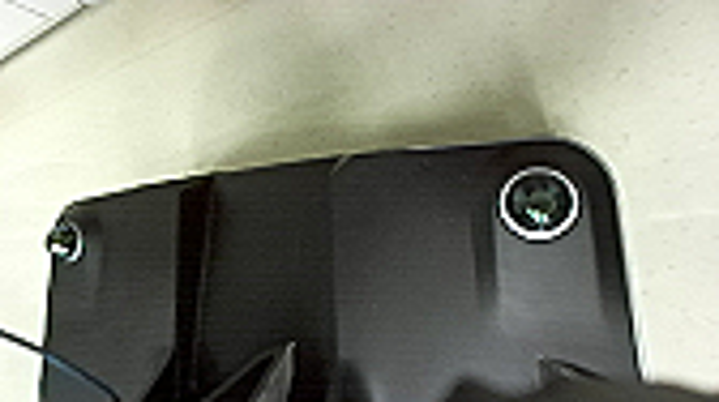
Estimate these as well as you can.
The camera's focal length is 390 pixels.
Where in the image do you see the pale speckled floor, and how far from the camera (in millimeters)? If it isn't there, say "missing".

(318,70), 690mm

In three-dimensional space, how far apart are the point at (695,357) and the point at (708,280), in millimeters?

around 94mm

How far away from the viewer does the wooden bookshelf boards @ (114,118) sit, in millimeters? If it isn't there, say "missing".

missing

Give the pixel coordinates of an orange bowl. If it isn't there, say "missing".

missing

